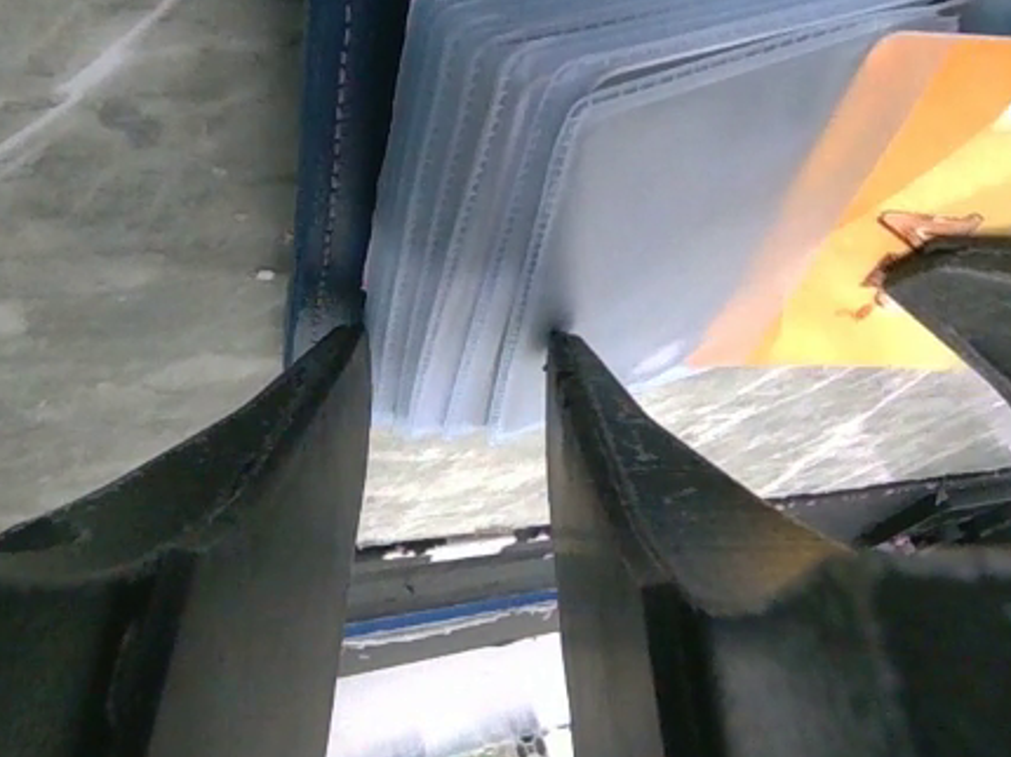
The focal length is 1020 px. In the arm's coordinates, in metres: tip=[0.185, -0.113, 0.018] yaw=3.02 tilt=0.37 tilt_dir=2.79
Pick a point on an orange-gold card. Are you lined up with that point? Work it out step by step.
Orange-gold card: at (1002, 135)
Where the gripper would land: (456, 348)
Offset right in the image ≈ 0.073 m
Offset up in the image ≈ 0.031 m
Image right, in the arm's axes = (cos(yaw), sin(yaw)) = (cos(3.02), sin(3.02)) = (-0.993, 0.121)
Image up, in the arm's axes = (-sin(yaw), cos(yaw)) = (-0.121, -0.993)
Move = offset right × image right + offset up × image up = 0.073 × (-0.993, 0.121) + 0.031 × (-0.121, -0.993) = (-0.076, -0.022) m
Target = tip + move = (0.185, -0.113) + (-0.076, -0.022) = (0.109, -0.135) m
Distance to move = √((-0.076)² + (-0.022)²) = 0.079 m
Lined up (within 0.02 m)? 0.079 ≥ 0.02, so no
